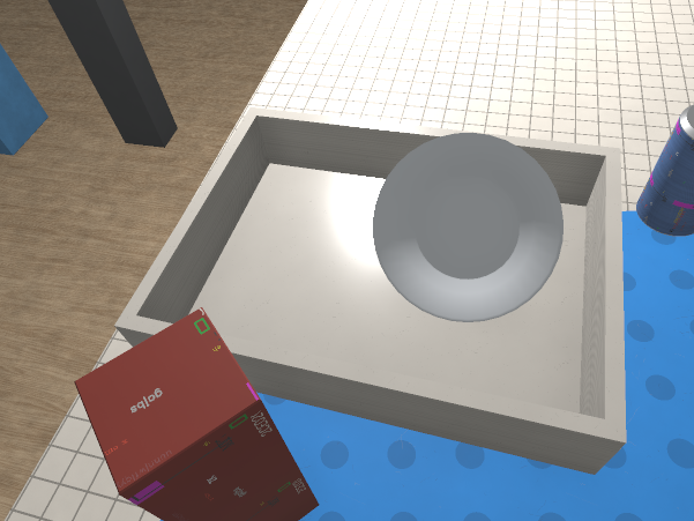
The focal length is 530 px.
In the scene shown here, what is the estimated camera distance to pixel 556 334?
48.1cm

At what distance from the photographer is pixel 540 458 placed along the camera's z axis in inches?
16.18

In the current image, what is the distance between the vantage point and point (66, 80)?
2499 millimetres

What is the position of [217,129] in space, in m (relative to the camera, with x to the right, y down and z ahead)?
(-0.528, -0.533, 2.166)

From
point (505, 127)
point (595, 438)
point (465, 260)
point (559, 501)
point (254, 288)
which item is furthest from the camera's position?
point (505, 127)

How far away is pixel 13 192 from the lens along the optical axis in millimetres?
2044

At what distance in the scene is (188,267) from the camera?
51.8cm

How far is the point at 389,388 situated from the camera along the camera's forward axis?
38.7cm

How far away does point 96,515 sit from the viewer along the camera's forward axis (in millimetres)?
424

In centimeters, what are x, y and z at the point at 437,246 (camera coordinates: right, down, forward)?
(8.8, -1.3, 51.3)

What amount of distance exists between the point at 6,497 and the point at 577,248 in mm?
1484

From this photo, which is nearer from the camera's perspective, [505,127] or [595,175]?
[595,175]

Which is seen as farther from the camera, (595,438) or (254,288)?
(254,288)

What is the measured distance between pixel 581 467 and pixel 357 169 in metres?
0.387

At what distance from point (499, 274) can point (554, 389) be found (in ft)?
0.370

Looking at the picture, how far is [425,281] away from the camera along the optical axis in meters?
0.515

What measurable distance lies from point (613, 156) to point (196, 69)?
2299mm

